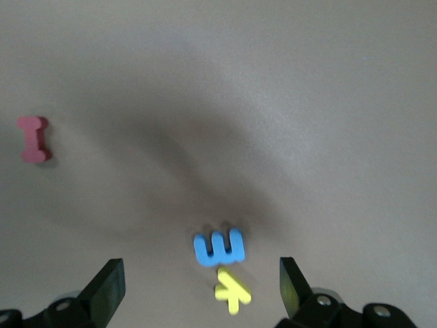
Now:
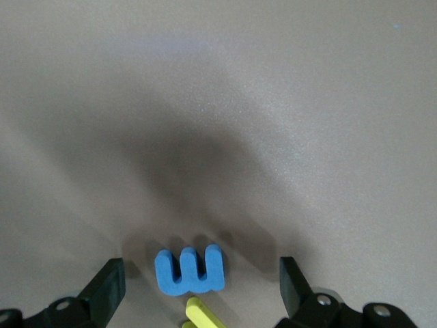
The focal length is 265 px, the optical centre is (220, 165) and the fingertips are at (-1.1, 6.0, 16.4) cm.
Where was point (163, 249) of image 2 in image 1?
[198, 234]
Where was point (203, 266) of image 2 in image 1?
[229, 243]
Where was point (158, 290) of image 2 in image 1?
[196, 263]
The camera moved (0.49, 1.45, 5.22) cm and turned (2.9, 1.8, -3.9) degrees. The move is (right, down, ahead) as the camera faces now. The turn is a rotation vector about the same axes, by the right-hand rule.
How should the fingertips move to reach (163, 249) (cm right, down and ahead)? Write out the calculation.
In image 1: (198, 234)
Lens distortion: small
With the camera's turn undone = (198, 234) rotated by (-2.9, -1.8, 3.9) degrees = (184, 247)
Shift in x = 184 - 163 = 21 px
Pixels from centre = 184 - 220 = -36 px
Depth = (focal length × move right - pixels from centre × move ahead) / shift = (265 × 0.49 - (-36) × 5.22) / 21 = (129.85 - (-187.92)) / 21 = 317.77 / 21 = 15.1 cm
Right of the camera = (x - centre x) × depth / focal length = (163 - 220) × 15.1 / 265 = -3.2 cm
Down from the camera = (y - centre y) × depth / focal length = (249 - 165) × 15.1 / 265 = 4.8 cm
Offset = (right, down, depth) - fingertips = (-3.2, 4.8, 15.1) - (-1.1, 6.0, 16.4) = (-2.1, -1.2, -1.3) cm
Between the fingers? maybe
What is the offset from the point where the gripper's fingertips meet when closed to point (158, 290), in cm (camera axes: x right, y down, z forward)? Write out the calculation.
In image 1: (196, 263)
Lens distortion: small
With the camera's turn undone = (196, 263) rotated by (-2.9, -1.8, 3.9) degrees = (180, 277)
Shift in x = 180 - 158 = 22 px
Pixels from centre = 180 - 220 = -40 px
Depth = (focal length × move right - pixels from centre × move ahead) / shift = (265 × 0.49 - (-40) × 5.22) / 22 = (129.85 - (-208.8)) / 22 = 338.65 / 22 = 15.4 cm
Right of the camera = (x - centre x) × depth / focal length = (158 - 220) × 15.4 / 265 = -3.6 cm
Down from the camera = (y - centre y) × depth / focal length = (290 - 165) × 15.4 / 265 = 7.3 cm
Offset = (right, down, depth) - fingertips = (-3.6, 7.3, 15.4) - (-1.1, 6.0, 16.4) = (-2.5, 1.3, -1.0) cm
Between the fingers? maybe
